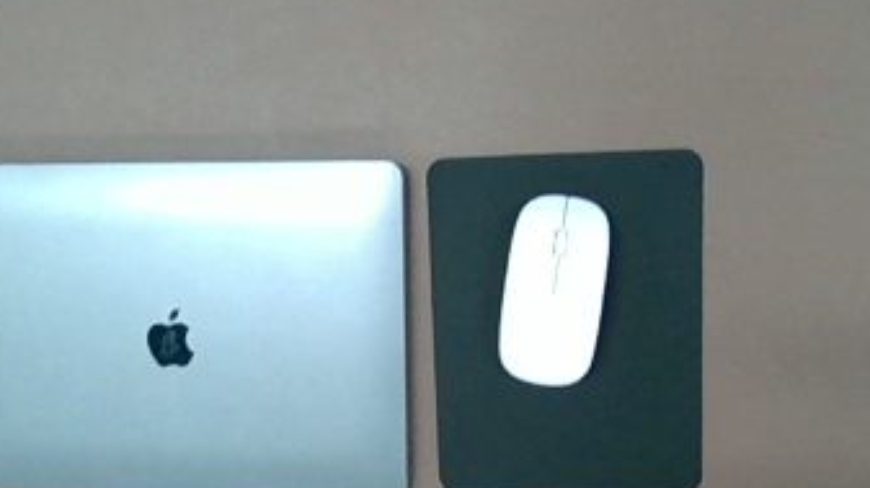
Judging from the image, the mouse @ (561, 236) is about 11.6 centimetres long.
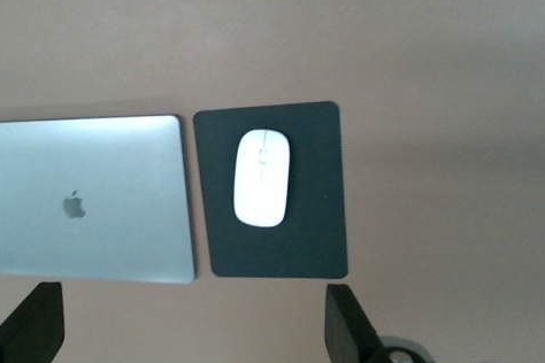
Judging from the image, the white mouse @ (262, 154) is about 11.0 centimetres long.
